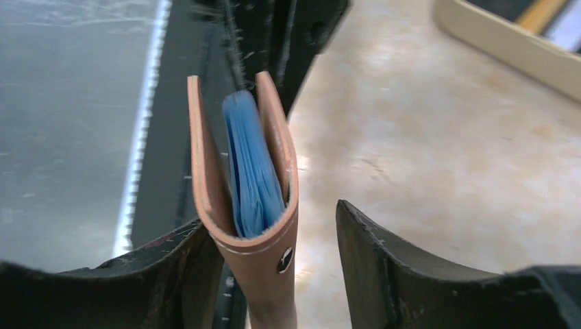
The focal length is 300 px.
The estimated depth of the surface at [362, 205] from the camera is 24.1 cm.
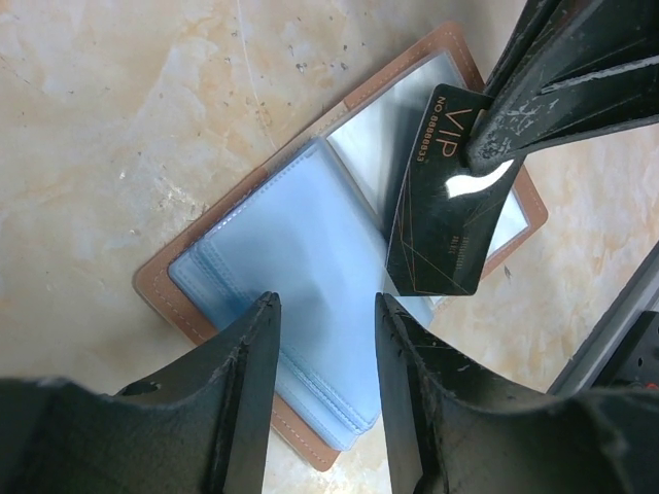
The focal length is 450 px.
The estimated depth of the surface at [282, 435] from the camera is 16.3 cm.
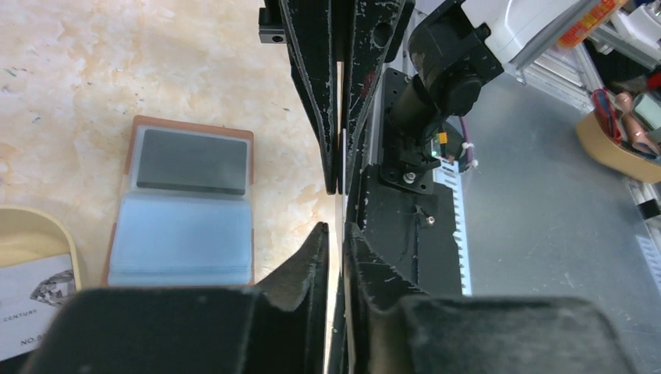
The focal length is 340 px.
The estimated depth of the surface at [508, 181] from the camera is 46.5 cm.
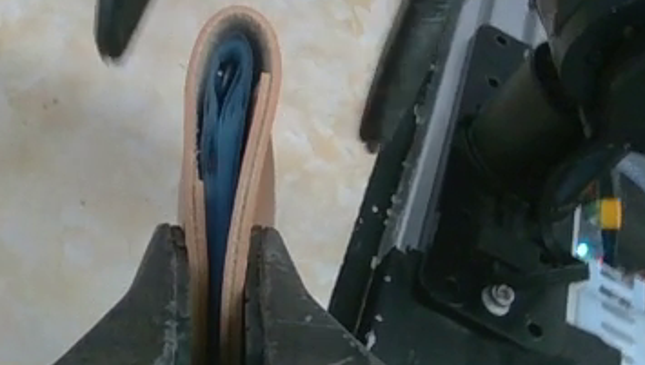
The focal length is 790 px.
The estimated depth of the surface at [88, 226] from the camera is 29.5 cm.
